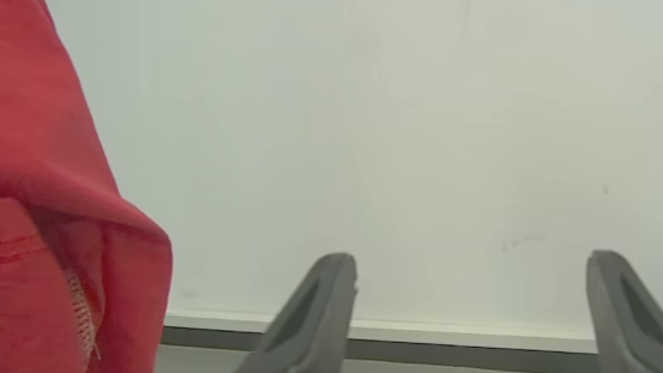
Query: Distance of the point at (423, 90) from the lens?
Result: 0.635 meters
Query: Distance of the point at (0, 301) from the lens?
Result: 0.196 meters
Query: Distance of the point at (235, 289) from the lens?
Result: 0.870 meters
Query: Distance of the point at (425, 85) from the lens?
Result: 0.632 meters
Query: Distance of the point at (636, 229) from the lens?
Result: 0.590 meters
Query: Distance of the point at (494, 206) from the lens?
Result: 0.653 meters
